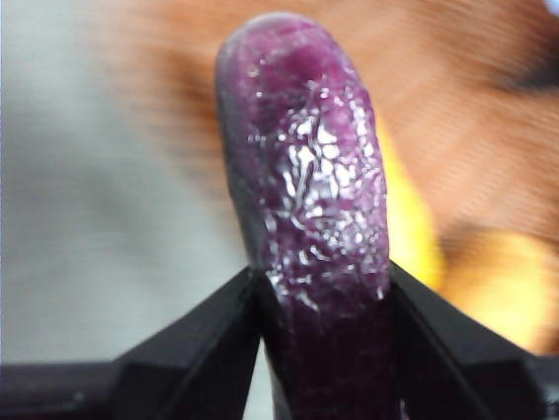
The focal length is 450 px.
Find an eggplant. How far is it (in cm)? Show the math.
Location: (305, 193)
Edges: (242, 231), (386, 208)
Apparent size = sqrt((386 - 242)**2 + (231 - 208)**2) = 146 px
True size ~ 3.8 cm
Depth = focal length * true size / apparent size = 450 * 3.8 / 146 = 11.7 cm
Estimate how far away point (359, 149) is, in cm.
11.2
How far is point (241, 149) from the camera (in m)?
0.108
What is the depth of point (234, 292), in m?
0.121
